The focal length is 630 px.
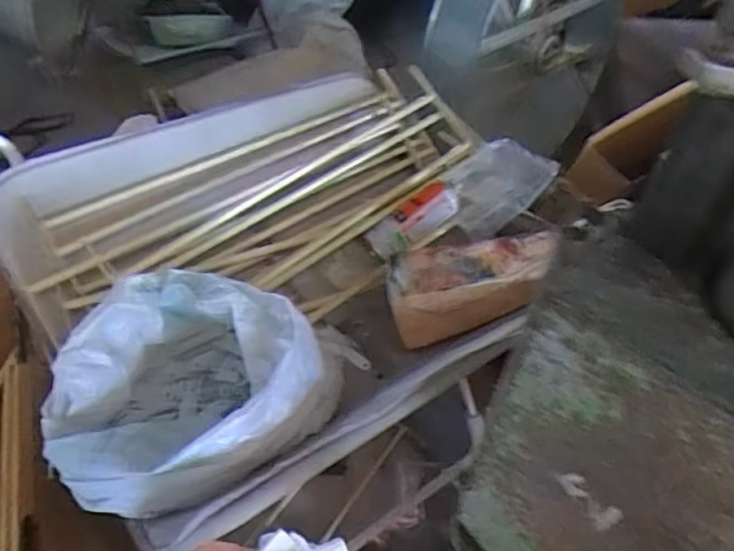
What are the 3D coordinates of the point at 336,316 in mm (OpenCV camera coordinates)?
(-47, 64, 981)

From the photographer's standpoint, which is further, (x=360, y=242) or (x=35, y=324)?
(x=360, y=242)

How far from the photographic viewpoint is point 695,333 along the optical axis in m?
0.141

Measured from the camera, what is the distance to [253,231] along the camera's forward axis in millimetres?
1050

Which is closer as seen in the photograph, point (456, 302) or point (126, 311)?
point (126, 311)

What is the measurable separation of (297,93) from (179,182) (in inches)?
11.68

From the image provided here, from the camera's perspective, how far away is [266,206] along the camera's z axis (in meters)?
1.051

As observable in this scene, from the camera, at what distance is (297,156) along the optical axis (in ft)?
3.717

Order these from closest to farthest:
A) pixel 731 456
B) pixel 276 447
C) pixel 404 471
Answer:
pixel 731 456 → pixel 276 447 → pixel 404 471

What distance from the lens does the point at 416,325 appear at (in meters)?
0.896

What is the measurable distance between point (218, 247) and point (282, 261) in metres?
0.115

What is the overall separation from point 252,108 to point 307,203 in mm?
208

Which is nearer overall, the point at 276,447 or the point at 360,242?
the point at 276,447

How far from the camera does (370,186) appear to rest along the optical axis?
114.7 cm

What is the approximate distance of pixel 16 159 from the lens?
1044 mm

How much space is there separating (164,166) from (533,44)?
48.43 inches

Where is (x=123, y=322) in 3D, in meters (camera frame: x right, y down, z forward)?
(-0.289, 0.056, 0.752)

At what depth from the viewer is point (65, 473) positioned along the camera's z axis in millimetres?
683

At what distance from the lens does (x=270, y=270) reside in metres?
1.006

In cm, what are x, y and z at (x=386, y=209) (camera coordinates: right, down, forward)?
(3.2, -10.9, 105.2)

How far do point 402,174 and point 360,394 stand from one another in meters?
0.457

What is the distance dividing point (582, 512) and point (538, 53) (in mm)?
1960

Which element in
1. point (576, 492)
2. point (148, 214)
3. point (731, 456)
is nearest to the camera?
point (731, 456)
